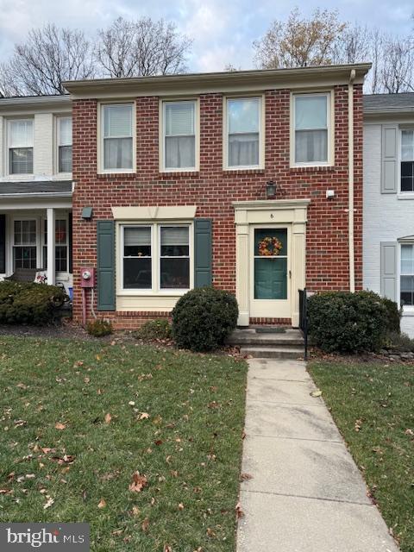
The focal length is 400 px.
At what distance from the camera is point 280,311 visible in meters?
8.45

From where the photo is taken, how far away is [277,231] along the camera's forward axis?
27.9ft

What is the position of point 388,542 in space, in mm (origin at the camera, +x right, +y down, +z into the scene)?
(1132, 1660, 2477)

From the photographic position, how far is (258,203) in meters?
8.32

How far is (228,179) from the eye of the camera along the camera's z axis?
8.51m

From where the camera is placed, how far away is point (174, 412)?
4258 mm

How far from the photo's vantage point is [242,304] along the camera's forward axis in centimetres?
841

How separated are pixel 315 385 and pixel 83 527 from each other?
388 centimetres

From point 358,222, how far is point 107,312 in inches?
225

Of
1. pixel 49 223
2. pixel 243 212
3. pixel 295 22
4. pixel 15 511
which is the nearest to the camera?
pixel 15 511

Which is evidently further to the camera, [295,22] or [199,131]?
[295,22]

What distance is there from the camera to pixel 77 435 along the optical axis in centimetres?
366

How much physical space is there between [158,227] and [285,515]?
6853 mm

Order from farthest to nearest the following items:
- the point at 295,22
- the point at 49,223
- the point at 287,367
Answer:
the point at 295,22
the point at 49,223
the point at 287,367

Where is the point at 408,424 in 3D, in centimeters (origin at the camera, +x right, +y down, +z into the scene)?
(212, 156, 417)

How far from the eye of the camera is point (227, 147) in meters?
8.60

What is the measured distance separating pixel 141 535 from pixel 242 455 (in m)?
1.32

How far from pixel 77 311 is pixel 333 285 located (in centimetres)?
564

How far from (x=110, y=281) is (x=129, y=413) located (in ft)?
16.2

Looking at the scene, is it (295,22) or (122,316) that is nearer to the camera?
(122,316)

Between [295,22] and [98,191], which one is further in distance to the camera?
[295,22]

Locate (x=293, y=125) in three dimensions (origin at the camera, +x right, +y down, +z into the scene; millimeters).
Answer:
(1833, -3183, 8398)

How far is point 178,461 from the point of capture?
327cm
